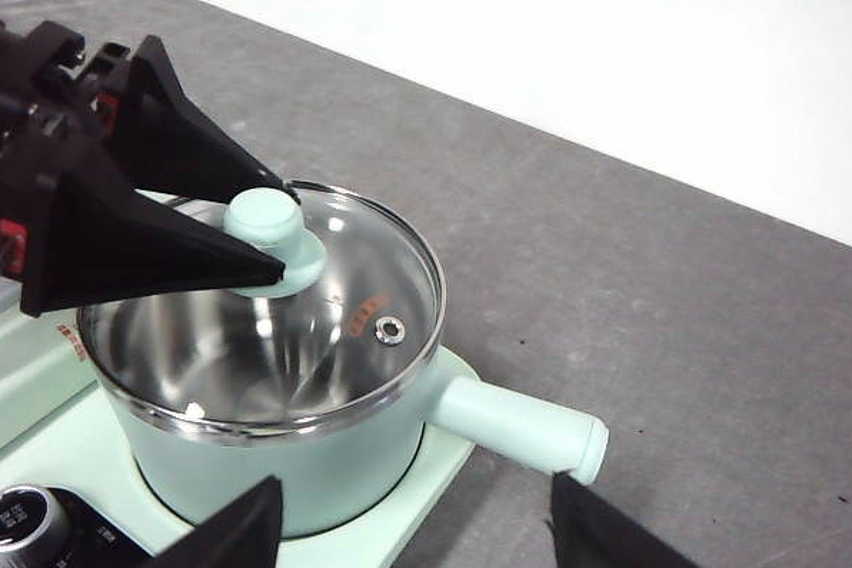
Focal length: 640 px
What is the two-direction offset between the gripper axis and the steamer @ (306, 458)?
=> left: 44mm / down: 63mm
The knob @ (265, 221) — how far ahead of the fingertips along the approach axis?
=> 147mm
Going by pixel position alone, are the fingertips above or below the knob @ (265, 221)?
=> below
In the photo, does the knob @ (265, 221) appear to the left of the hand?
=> yes
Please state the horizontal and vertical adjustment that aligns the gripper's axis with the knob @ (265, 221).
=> left: 59mm / up: 25mm
